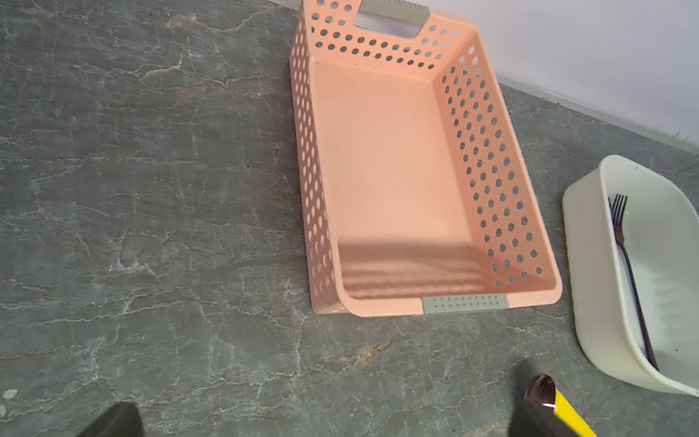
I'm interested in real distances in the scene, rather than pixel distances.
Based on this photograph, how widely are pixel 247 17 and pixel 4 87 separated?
9.43 inches

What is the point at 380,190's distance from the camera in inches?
15.71

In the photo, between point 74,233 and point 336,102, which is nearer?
point 74,233

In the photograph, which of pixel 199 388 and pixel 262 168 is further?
pixel 262 168

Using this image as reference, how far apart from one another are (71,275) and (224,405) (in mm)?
145

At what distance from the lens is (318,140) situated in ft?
0.982

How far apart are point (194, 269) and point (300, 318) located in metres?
0.096

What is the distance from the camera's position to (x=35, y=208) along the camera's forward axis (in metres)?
0.268

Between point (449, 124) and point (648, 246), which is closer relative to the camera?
point (449, 124)

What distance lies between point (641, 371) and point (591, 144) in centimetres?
32.9

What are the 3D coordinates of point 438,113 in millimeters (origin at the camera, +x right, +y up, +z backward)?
(106, 122, -475)

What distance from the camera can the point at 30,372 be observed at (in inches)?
9.29

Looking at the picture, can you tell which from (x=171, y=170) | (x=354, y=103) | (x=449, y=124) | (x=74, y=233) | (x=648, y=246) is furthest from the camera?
(x=648, y=246)

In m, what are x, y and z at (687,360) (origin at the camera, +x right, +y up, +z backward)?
(0.382, -0.150, -0.472)

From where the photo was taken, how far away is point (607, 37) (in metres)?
0.544

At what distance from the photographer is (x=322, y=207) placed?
0.286 metres

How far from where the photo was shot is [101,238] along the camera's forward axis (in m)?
0.280

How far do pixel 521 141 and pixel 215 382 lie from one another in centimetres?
46.8

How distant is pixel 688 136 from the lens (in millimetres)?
737

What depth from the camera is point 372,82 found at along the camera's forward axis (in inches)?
17.64

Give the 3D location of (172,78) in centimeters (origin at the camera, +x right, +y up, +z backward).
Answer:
(-17.2, 12.8, -35.2)

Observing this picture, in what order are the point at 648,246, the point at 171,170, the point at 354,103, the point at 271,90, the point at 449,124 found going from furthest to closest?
the point at 648,246 > the point at 449,124 > the point at 354,103 > the point at 271,90 > the point at 171,170

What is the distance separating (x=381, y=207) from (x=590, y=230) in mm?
248
